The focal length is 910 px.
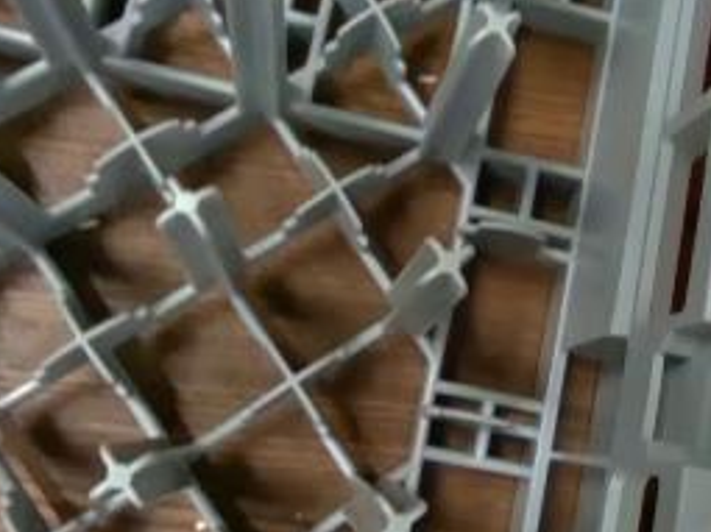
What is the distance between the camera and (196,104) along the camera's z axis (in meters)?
0.277

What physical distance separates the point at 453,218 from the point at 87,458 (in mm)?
124

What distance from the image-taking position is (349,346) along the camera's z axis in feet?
0.820

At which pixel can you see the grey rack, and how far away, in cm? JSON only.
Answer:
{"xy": [656, 357], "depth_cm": 19.8}

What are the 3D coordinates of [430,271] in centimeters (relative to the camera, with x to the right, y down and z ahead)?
(1.5, 0.1, 17.9)

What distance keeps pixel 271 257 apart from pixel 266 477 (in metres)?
0.064

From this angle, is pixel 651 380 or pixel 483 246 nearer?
pixel 651 380

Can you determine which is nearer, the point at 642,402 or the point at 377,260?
the point at 642,402

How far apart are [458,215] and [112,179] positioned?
0.320ft

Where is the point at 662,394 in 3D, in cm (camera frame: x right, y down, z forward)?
(7.0, 2.9, 19.7)

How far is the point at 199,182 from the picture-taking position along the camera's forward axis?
0.897 feet

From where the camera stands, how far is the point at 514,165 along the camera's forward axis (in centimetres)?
26.7

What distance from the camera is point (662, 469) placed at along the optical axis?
18.0 centimetres

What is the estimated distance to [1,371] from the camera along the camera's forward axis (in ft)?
0.864

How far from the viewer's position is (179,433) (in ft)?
0.859

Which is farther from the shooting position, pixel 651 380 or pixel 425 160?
pixel 425 160

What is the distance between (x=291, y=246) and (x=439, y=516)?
0.298 feet

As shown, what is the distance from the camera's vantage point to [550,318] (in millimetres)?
271
